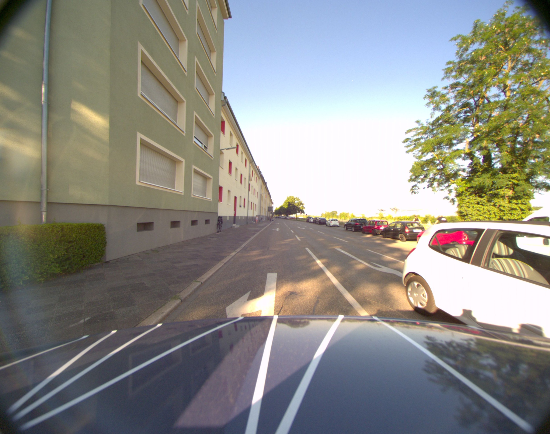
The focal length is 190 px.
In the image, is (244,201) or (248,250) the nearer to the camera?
(248,250)

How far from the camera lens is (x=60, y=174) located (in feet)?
15.6

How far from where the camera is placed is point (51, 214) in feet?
15.6

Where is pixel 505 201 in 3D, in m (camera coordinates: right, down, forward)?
(16.15, -1.24, 13.59)

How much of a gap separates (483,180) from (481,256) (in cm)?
1839

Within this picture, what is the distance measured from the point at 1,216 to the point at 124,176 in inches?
99.1

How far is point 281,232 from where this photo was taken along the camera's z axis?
61.3 feet

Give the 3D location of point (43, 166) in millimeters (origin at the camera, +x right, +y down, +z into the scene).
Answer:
(-5528, -1250, 4590)

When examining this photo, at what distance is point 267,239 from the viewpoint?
529 inches

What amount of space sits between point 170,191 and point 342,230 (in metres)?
22.1

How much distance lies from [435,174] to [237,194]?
65.3 ft

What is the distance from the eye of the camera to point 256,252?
8.84 metres

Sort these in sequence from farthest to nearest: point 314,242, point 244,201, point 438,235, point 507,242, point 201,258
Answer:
point 244,201 > point 314,242 > point 201,258 > point 438,235 > point 507,242

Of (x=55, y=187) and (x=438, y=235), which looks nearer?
(x=438, y=235)

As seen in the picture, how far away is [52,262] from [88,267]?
0.81 metres

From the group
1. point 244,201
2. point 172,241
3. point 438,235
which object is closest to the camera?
point 438,235

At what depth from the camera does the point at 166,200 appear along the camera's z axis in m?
8.10

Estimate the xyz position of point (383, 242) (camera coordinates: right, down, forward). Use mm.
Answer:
(7796, 1720, 14033)

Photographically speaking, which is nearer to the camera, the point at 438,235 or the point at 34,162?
the point at 438,235

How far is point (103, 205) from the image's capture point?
5243 mm

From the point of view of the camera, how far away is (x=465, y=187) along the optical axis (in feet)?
48.8

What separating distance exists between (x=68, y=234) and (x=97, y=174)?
1.80 metres

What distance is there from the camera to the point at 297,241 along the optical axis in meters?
12.2
